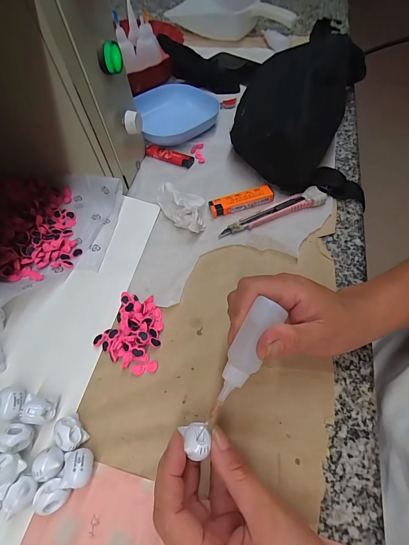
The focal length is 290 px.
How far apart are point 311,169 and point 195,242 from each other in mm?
168

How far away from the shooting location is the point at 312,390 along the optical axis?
250mm

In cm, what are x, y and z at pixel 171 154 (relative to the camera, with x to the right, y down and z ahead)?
(-4.9, -17.3, 42.6)

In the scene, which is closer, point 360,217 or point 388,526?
point 388,526

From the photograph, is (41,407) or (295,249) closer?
(41,407)

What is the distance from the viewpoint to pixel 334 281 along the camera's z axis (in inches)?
12.09

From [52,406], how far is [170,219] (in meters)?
0.23

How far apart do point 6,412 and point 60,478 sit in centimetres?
6.8

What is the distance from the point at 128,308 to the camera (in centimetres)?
29.5

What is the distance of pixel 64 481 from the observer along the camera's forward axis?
0.700 feet

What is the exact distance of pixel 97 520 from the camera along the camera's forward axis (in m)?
0.22

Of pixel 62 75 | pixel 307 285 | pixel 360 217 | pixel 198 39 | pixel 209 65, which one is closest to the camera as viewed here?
pixel 307 285

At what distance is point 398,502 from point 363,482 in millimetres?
71

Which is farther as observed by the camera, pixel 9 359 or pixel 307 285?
pixel 9 359

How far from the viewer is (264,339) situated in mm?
182

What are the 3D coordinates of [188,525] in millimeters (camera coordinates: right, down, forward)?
(-9, 142, 163)

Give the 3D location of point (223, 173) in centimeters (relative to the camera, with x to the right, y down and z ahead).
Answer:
(2.6, -13.8, 40.4)

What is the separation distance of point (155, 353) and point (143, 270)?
0.319 ft

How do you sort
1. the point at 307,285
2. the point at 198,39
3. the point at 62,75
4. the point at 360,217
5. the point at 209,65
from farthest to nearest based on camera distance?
the point at 198,39 > the point at 209,65 > the point at 360,217 > the point at 62,75 > the point at 307,285

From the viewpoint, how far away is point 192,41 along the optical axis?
66.7 centimetres

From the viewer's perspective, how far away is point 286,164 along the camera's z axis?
0.36m

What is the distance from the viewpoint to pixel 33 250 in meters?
0.32

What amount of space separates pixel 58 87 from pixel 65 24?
0.05 m
